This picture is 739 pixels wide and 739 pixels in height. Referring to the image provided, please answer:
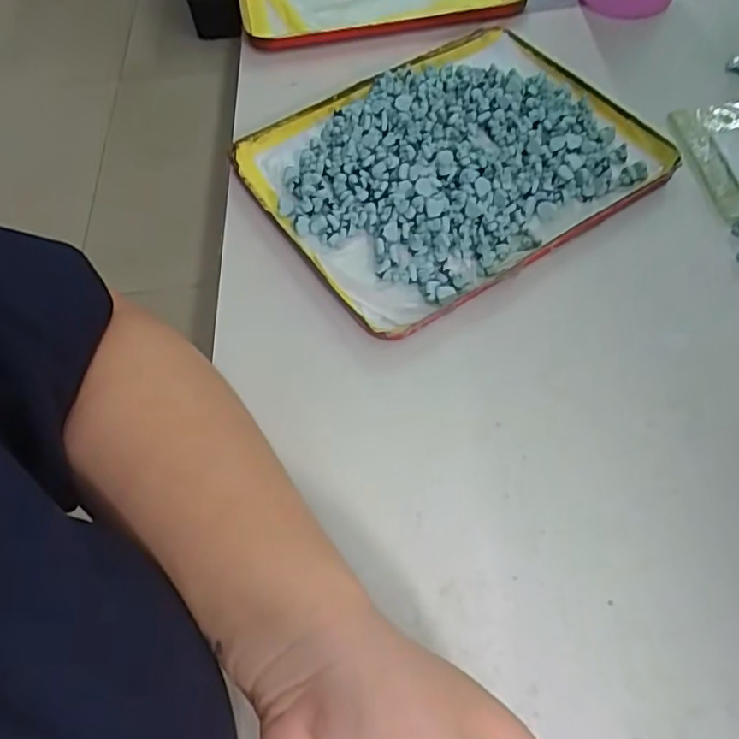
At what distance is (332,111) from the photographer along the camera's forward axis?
1.504 ft

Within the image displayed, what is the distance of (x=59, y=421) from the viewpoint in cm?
26.0

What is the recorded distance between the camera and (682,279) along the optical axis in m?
0.378

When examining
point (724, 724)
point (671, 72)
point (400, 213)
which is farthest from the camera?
point (671, 72)

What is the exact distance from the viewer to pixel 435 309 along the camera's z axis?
36.6 centimetres

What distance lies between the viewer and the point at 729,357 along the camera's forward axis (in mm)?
351

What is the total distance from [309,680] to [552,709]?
0.400 feet

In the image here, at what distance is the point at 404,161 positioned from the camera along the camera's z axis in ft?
1.354

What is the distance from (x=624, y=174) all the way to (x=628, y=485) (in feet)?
0.713

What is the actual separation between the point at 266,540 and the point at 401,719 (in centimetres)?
8.4

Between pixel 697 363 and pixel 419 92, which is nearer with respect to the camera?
pixel 697 363

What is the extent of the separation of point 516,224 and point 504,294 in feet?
0.178

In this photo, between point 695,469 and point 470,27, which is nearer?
point 695,469

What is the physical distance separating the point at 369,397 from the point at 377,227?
0.381 feet

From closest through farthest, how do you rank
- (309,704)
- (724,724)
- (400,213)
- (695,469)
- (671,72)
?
(309,704) < (724,724) < (695,469) < (400,213) < (671,72)

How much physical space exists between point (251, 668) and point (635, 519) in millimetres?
197

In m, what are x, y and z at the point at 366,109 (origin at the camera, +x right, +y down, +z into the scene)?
(-0.002, -0.185, 0.444)

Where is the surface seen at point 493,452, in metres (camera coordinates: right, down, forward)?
(0.064, 0.043, 0.323)

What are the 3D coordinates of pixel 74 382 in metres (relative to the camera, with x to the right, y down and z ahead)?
(-0.126, 0.006, 0.268)

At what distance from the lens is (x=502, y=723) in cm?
20.1

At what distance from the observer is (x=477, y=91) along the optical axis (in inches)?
17.82

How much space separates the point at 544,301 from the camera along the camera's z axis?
14.51 inches

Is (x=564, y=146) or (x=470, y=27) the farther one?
(x=470, y=27)
